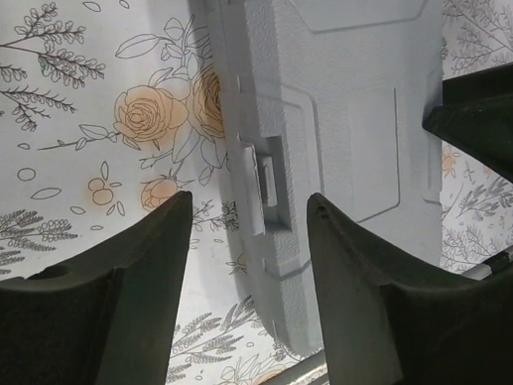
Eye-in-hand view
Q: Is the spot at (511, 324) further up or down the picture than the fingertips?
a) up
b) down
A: b) down
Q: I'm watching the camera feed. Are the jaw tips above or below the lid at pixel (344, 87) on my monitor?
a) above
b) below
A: b) below
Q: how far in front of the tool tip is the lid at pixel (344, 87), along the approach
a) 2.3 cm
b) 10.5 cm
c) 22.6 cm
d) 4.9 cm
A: d) 4.9 cm
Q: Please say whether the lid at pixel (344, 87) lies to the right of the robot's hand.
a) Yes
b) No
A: a) Yes
